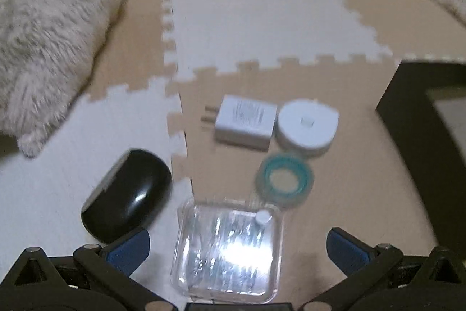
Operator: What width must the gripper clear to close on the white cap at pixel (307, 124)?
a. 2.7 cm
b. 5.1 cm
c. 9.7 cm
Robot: b
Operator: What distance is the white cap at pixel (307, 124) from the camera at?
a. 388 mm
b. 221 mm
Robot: b
